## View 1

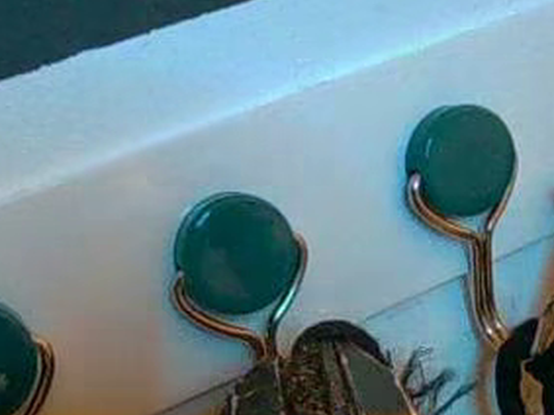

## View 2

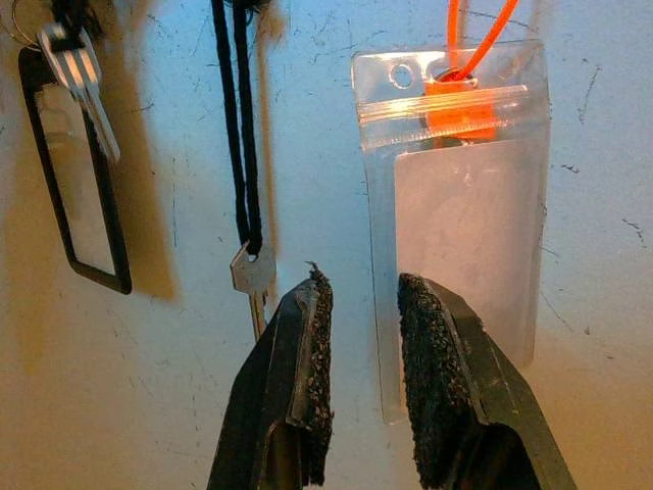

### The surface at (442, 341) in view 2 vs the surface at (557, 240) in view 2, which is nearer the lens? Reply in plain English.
The nearer to the camera, of the surface at (442, 341) in view 2 and the surface at (557, 240) in view 2, is the surface at (442, 341) in view 2.

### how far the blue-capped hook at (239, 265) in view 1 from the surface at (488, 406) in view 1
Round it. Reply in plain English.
From the blue-capped hook at (239, 265) in view 1 to the surface at (488, 406) in view 1 it is 2 inches.

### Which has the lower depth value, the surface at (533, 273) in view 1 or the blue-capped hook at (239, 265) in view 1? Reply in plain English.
Between the surface at (533, 273) in view 1 and the blue-capped hook at (239, 265) in view 1, the one more in the foreground is the blue-capped hook at (239, 265) in view 1.

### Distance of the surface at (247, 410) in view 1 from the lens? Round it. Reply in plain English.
The scene depth at the surface at (247, 410) in view 1 is 4 inches.

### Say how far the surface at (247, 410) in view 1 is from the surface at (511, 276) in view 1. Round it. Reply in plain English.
Straight-line distance, the surface at (247, 410) in view 1 to the surface at (511, 276) in view 1: 3 inches.

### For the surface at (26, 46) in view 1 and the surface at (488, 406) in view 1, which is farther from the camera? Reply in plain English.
Depth comparison of the surface at (26, 46) in view 1 and the surface at (488, 406) in view 1: the farther is the surface at (488, 406) in view 1.

